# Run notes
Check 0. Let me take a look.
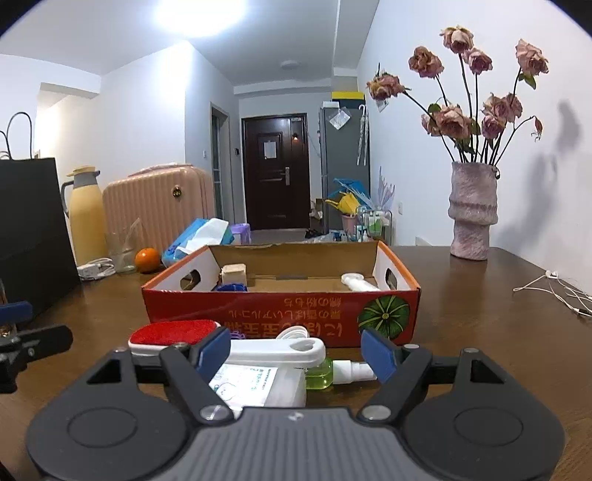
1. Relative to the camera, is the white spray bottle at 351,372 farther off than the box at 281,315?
No
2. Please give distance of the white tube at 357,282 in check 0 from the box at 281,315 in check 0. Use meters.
0.17 m
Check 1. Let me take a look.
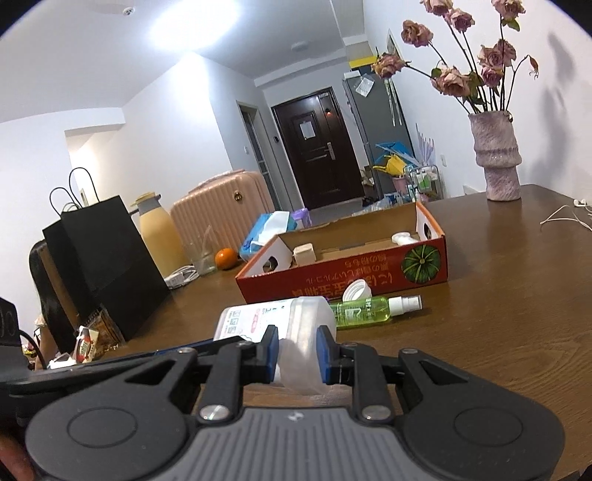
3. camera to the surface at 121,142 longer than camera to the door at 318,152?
No
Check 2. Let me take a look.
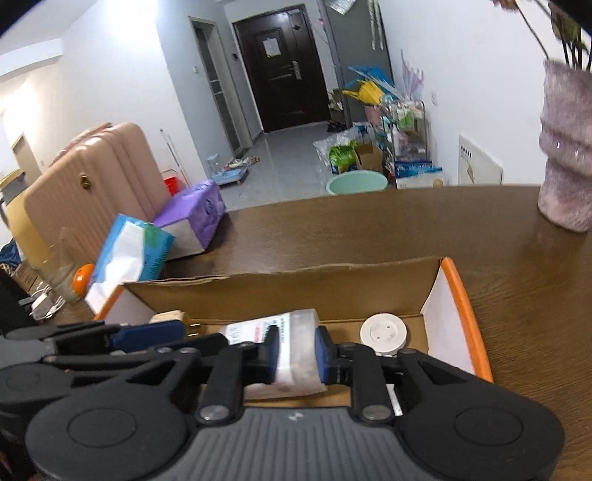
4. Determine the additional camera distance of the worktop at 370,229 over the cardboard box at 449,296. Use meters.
0.18 m
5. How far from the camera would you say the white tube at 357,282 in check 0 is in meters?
0.42 m
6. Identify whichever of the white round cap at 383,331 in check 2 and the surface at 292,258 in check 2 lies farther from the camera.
The surface at 292,258 in check 2
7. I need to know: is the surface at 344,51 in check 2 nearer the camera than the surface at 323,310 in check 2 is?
No
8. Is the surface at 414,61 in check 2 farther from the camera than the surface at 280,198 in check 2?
No
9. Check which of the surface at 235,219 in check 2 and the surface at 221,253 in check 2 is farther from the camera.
The surface at 235,219 in check 2
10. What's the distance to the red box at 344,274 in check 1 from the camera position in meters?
0.39 m
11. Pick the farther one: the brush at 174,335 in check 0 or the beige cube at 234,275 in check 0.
The beige cube
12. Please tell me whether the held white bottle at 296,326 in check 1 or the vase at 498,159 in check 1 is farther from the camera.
The vase
